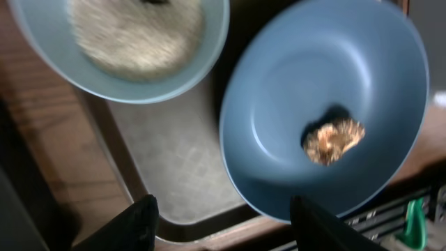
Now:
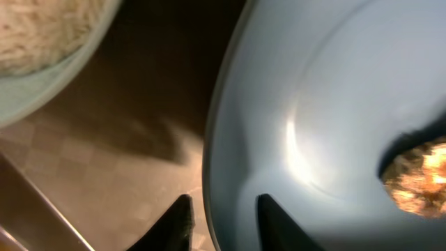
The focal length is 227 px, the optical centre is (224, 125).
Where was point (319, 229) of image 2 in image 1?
[273, 175]
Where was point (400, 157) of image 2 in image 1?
[309, 134]
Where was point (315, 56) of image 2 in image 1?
[265, 84]
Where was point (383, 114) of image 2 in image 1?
[298, 111]
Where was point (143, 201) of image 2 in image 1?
[179, 158]
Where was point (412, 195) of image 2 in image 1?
[314, 152]
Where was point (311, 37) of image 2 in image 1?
[262, 76]
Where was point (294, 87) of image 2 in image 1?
[256, 97]
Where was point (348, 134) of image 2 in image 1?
[283, 121]
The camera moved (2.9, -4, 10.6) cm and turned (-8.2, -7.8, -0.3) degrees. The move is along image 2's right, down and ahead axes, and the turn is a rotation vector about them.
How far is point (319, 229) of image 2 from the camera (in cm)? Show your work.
Same point in image 1: (273, 175)
Lens distortion: small
Without the rotation = (273, 175) rotated by (8.2, 7.8, 0.3) degrees = (305, 143)
Disparity in y = 143 − 229 = -86 px
Pixels from centre = 143 − 125 = 18 px
Depth = (focal length × move down − pixels from centre × move ahead) / disparity = (227 × (-4) − 18 × 10.6) / (-86) = (-908 − 190.8) / (-86) = -1098.8 / (-86) = 12.8 cm
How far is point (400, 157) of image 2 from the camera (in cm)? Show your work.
Same point in image 1: (309, 134)
Lens distortion: small
Without the rotation = (309, 134) rotated by (8.2, 7.8, 0.3) degrees = (347, 101)
Disparity in y = 101 − 157 = -56 px
Pixels from centre = 101 − 125 = -24 px
Depth = (focal length × move down − pixels from centre × move ahead) / disparity = (227 × (-4) − (-24) × 10.6) / (-56) = (-908 − (-254.4)) / (-56) = -653.6 / (-56) = 11.7 cm
